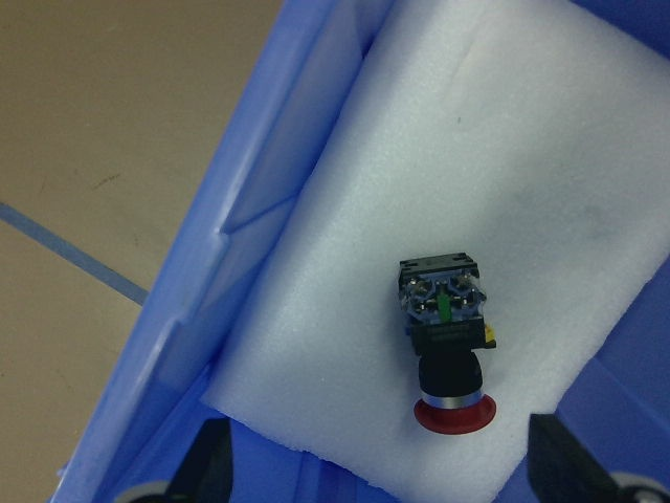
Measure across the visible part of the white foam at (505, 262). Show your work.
True size ~ 16.5 cm
Opposite edges: (316, 169), (617, 318)
Size in pixels = sqrt((617 - 316)**2 + (318 - 169)**2) = 336 px
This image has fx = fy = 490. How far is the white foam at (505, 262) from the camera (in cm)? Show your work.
Depth = focal length * true size / size in pixels = 490 * 16.5 / 336 = 24.1 cm
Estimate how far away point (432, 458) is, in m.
0.260
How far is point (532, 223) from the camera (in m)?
0.233
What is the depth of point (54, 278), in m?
0.287
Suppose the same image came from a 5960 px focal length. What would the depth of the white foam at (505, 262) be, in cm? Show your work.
Depth = focal length * true size / size in pixels = 5960 * 16.5 / 336 = 292.7 cm
